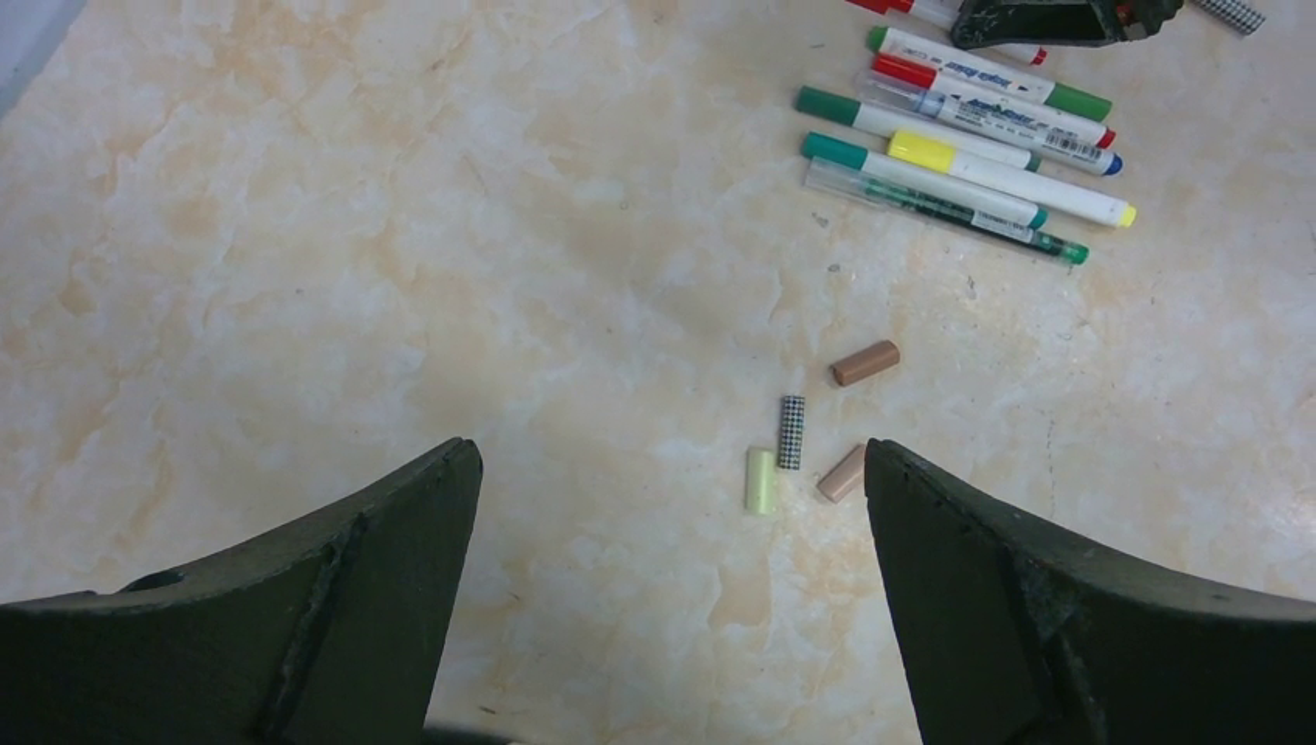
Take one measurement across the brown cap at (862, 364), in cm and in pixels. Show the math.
Real size: about 3.3 cm
Edges: (835, 376), (898, 349)
Apparent size = sqrt((898 - 835)^2 + (376 - 349)^2) = 69 px
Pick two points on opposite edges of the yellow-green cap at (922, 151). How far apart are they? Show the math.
Real size: about 3.2 cm
Edges: (889, 140), (951, 161)
Apparent size = sqrt((951 - 889)^2 + (161 - 140)^2) = 65 px
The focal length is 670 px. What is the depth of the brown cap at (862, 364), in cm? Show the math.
Distance from the camera = focal length * real size / apparent size = 670 * 3.3 / 69 = 32.0 cm
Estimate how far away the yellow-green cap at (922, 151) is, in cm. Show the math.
Distance from the camera = focal length * real size / apparent size = 670 * 3.2 / 65 = 33.0 cm
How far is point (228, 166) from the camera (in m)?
0.346
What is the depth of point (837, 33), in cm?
34.2
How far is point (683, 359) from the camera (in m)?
0.332
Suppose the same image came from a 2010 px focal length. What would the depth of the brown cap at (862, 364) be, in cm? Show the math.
Distance from the camera = focal length * real size / apparent size = 2010 * 3.3 / 69 = 96.1 cm
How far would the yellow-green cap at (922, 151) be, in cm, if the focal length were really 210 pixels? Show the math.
Distance from the camera = focal length * real size / apparent size = 210 * 3.2 / 65 = 10.3 cm
